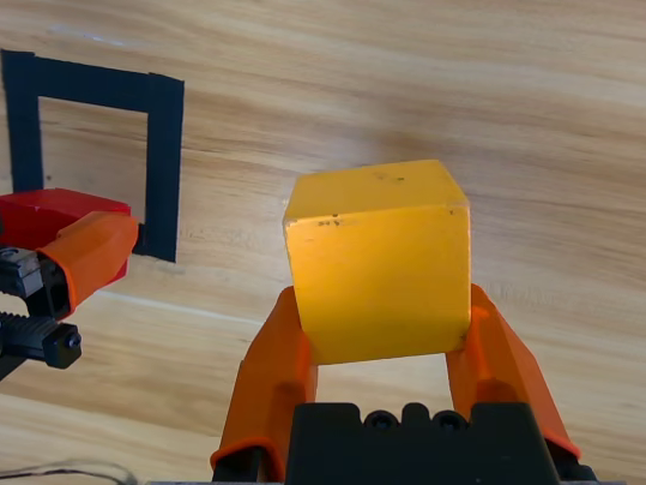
the yellow cube at column 379, row 234 - width ... 1.7 in.
measured depth of the yellow cube at column 379, row 234 ... 4.4 in.
